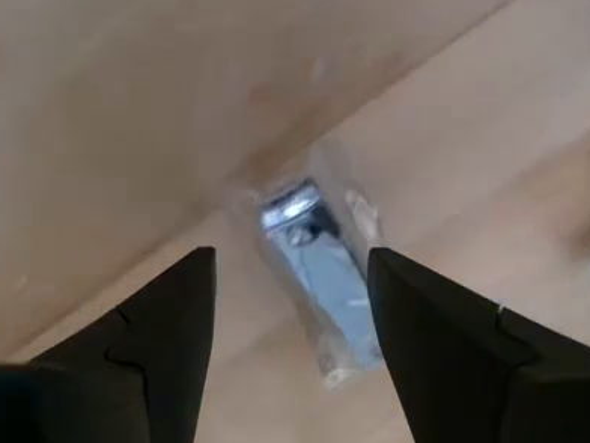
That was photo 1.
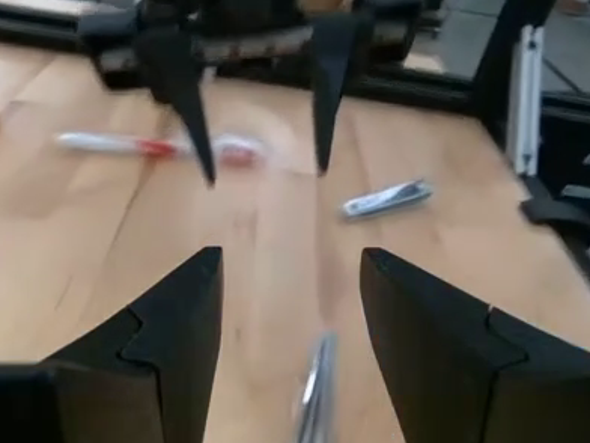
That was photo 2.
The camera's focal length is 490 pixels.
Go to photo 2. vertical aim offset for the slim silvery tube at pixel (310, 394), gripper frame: Down 12.7 centimetres.
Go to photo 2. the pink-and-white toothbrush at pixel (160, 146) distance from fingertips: 30.6 centimetres.
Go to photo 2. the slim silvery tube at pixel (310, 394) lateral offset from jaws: Right 2.0 centimetres.
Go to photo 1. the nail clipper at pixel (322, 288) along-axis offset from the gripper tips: 2.1 centimetres.
